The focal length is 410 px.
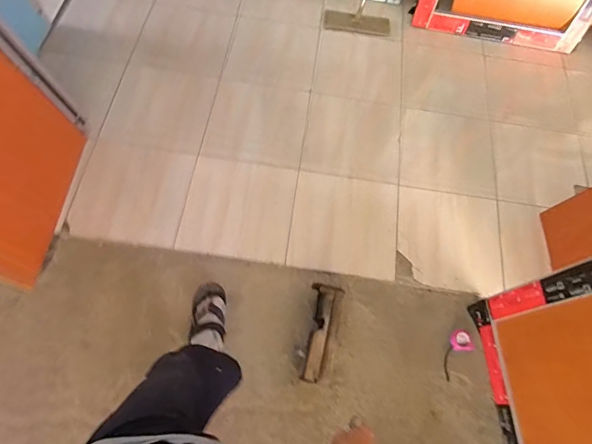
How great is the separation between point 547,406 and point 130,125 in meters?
1.649

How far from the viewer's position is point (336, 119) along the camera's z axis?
1677 millimetres

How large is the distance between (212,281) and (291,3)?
1.324 meters

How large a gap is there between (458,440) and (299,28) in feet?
5.652

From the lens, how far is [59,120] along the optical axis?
4.550 ft

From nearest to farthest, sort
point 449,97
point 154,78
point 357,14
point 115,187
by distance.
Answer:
point 115,187, point 154,78, point 357,14, point 449,97

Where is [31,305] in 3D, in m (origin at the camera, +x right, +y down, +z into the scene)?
(-0.817, 0.257, 1.274)

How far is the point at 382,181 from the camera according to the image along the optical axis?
1578 mm

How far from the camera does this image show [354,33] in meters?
1.878

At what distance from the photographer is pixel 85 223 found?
1.375 m

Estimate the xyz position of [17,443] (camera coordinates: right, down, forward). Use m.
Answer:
(-0.782, 0.624, 1.161)

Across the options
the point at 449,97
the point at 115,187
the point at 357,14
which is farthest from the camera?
the point at 449,97

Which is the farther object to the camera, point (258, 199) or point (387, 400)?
point (258, 199)

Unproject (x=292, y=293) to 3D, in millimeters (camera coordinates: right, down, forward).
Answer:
(-11, 244, 1392)

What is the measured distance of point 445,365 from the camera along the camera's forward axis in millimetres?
1364

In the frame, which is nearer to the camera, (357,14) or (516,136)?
(357,14)

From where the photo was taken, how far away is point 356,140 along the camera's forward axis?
5.397 feet

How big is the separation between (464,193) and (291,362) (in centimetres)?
92.3

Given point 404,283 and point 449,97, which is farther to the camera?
point 449,97

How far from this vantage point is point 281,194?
151.9 centimetres

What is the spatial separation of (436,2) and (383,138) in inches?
27.69

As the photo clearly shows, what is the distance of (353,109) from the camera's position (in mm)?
1712

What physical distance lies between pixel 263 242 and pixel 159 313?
1.345ft
